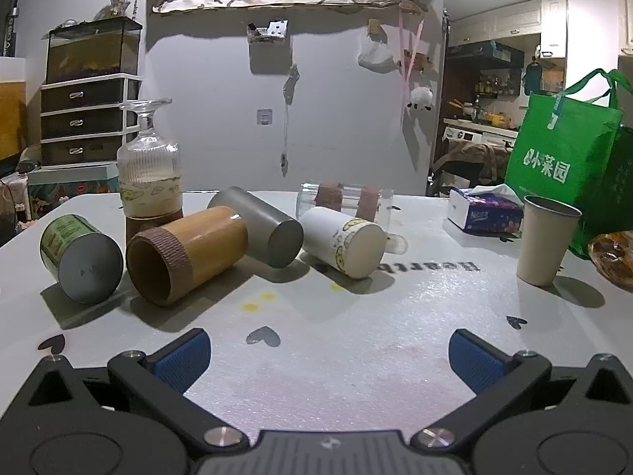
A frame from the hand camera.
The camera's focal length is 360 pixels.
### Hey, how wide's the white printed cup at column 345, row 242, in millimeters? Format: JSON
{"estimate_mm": 58}

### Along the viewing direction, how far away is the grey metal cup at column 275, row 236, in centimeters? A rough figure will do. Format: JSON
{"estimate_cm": 40}

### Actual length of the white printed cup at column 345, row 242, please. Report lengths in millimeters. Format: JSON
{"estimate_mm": 99}

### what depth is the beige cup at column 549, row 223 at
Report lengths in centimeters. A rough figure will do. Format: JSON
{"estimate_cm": 39}

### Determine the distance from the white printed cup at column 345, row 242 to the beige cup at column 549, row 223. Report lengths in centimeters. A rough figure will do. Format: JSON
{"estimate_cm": 26}

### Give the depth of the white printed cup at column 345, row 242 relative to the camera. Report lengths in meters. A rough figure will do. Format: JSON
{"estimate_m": 0.39}

